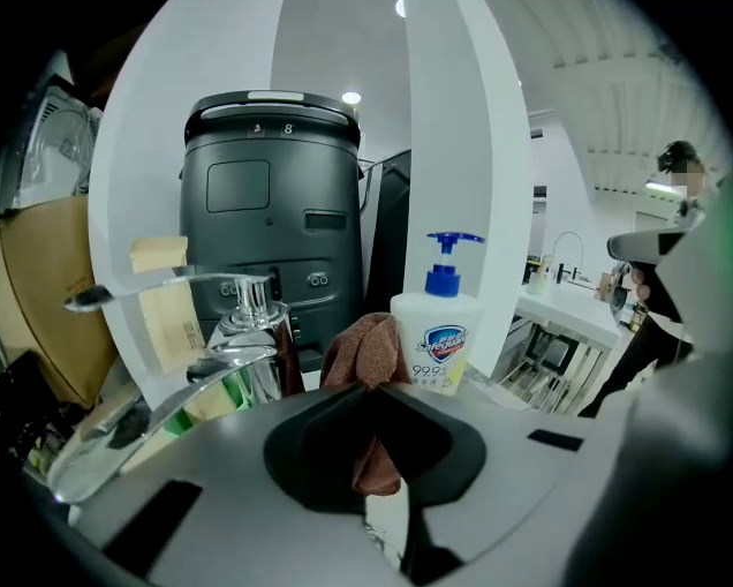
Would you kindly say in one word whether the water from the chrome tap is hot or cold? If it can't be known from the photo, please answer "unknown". Unknown
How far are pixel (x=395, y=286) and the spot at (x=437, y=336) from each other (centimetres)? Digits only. 53.2
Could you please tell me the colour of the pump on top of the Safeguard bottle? Blue
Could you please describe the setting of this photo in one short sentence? It is an indoor room with white walls and ceiling lights.
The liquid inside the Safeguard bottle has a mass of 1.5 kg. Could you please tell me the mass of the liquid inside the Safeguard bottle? 1.5 kg
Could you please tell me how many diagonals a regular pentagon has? A regular pentagon has five diagonals.
